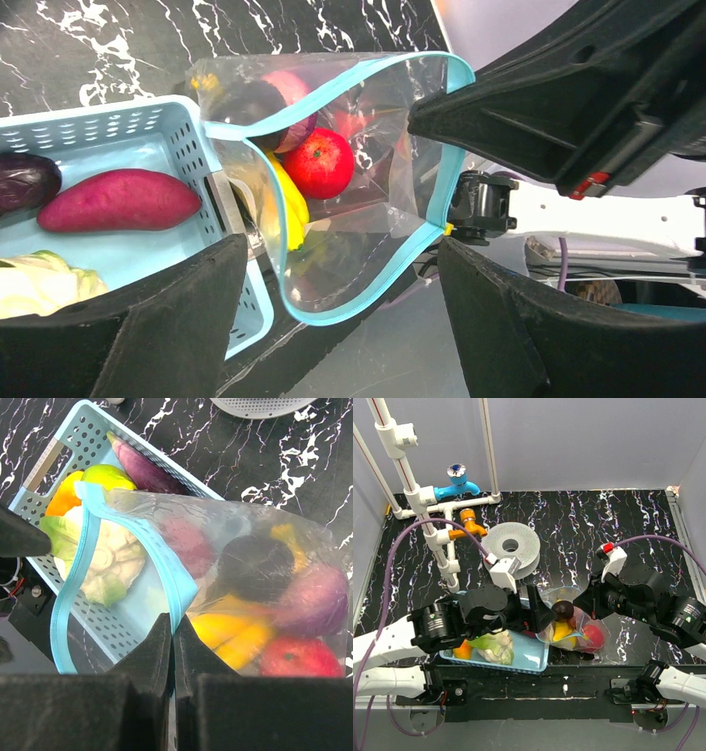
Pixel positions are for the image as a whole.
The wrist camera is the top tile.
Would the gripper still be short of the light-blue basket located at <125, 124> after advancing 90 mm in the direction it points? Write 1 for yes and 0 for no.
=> 1
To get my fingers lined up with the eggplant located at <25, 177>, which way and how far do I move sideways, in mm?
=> 224 to the left
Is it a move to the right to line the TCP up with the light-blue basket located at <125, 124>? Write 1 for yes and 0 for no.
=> 0
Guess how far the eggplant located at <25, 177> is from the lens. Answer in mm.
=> 251
